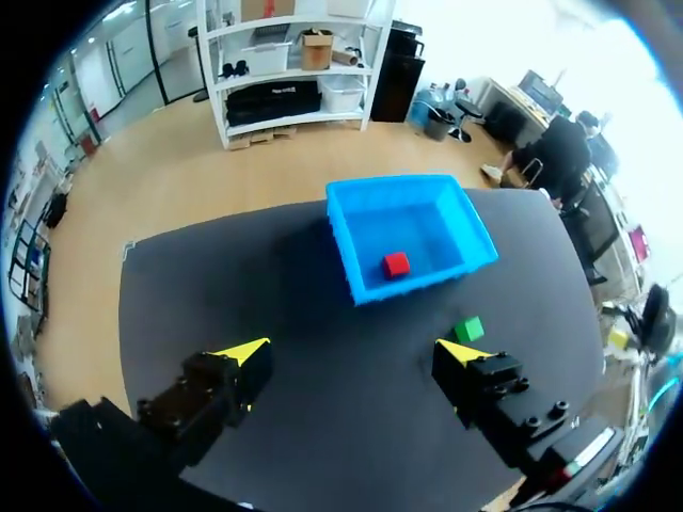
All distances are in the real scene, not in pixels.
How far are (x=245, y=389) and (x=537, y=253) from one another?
1.969ft

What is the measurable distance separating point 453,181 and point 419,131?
179.6 cm

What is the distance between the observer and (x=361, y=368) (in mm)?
272

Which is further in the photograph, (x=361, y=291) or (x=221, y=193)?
(x=221, y=193)

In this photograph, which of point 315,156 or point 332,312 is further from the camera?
point 315,156

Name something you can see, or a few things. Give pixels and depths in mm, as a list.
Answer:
- blue box (347,251): 258 mm
- red cube (395,266): 302 mm

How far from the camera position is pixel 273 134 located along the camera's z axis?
1.449 m

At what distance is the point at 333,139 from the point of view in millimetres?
1507

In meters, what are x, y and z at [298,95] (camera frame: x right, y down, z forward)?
(-0.388, -1.203, 1.272)

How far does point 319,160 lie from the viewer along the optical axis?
139.1 centimetres

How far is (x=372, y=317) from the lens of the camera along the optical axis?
11.93 inches

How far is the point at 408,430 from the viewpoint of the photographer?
239mm

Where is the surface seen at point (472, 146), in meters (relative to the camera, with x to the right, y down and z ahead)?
(1.222, -1.163, 1.828)

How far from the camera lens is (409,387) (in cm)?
26.6

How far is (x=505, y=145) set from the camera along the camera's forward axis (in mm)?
2075

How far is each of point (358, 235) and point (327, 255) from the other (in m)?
0.057

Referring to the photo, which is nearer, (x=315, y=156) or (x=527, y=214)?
(x=527, y=214)

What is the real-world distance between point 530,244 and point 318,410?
0.556 metres
